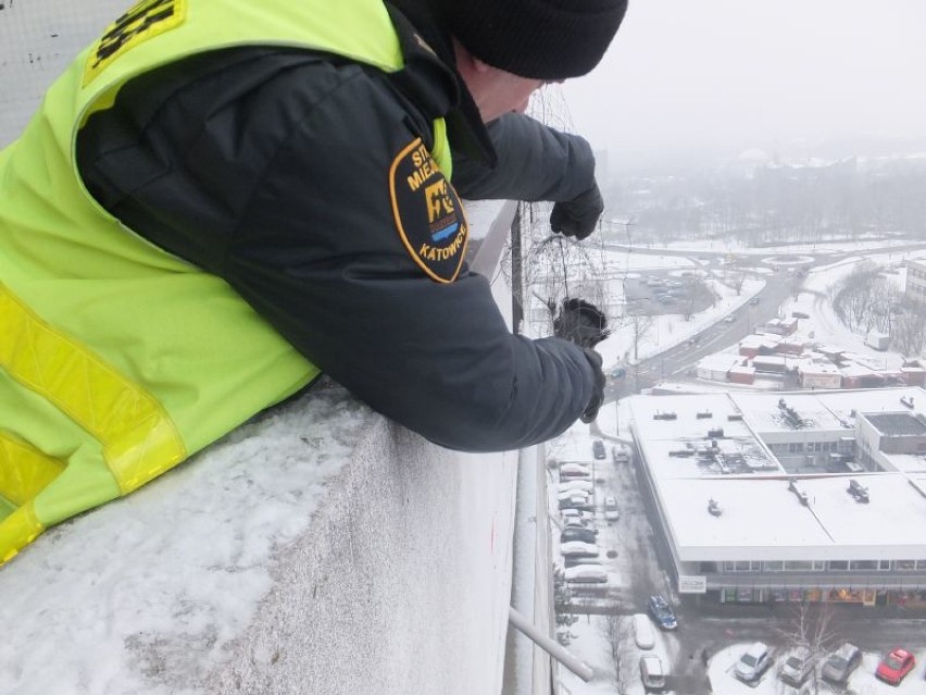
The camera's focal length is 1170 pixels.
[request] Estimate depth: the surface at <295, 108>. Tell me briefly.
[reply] The surface at <295, 108> sits about 92.9 cm away.
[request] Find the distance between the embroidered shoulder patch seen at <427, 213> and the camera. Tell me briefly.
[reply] It's 97.4 cm away.
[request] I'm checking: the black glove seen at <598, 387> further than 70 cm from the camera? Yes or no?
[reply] yes
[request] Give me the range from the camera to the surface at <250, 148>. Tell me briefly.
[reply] Depth: 93.2 cm.
